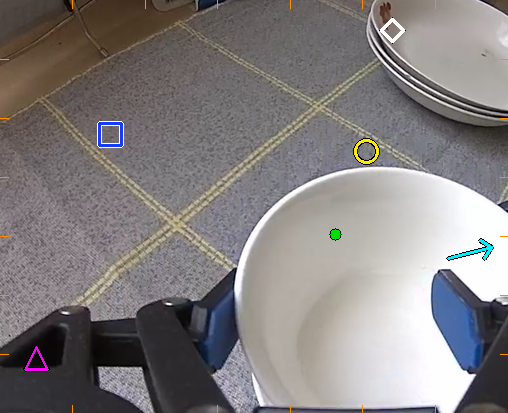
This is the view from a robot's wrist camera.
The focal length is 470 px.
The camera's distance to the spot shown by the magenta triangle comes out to 8.7 cm.
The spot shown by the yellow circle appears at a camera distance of 33.9 cm.
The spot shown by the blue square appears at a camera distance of 32.9 cm.
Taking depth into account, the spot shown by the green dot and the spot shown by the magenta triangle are 11.6 cm apart.
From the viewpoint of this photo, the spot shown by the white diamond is 40.5 cm away.
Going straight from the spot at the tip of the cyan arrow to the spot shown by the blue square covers 26.4 cm.
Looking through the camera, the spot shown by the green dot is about 17.2 cm away.
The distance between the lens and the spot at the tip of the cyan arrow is 16.2 cm.
